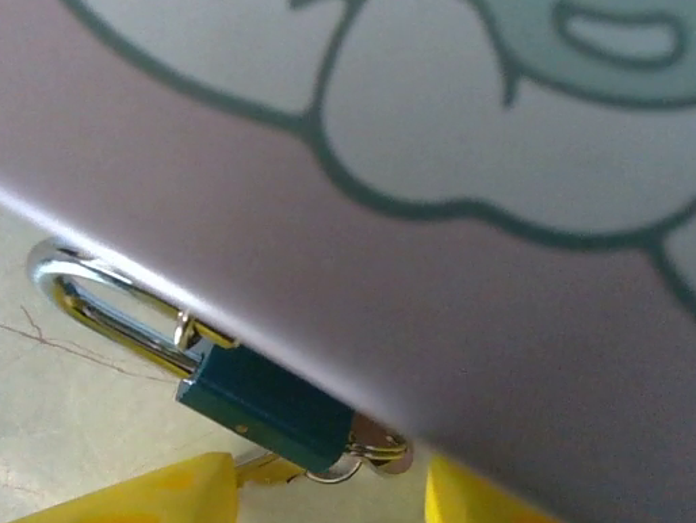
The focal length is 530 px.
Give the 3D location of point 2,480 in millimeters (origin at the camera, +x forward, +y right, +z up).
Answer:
(95, -65, -41)

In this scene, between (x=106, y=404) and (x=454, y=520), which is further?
(x=106, y=404)

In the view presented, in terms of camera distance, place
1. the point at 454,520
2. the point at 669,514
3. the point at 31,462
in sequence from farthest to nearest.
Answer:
the point at 31,462 → the point at 454,520 → the point at 669,514

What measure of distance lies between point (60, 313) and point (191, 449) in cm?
3.6

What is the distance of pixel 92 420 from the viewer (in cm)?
9.6

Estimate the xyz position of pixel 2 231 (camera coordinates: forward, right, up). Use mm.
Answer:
(102, -68, 6)

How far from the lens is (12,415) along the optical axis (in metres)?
0.097

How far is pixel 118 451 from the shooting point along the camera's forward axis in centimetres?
9.5

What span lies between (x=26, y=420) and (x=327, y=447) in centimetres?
6.0

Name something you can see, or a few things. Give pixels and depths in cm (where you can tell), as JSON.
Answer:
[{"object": "light-blue cartoon tin", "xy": [463, 197]}, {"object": "key", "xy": [259, 468], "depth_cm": 9.4}, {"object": "padlock", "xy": [260, 407], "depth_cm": 7.7}]

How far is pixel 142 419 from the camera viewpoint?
9.6cm

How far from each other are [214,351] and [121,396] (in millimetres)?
32

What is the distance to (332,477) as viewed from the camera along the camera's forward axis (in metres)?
0.094

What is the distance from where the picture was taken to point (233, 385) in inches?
3.02

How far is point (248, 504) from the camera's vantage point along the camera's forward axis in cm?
9.4

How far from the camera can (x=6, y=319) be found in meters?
0.099

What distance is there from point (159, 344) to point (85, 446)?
1.25 inches

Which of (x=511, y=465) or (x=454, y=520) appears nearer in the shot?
(x=511, y=465)
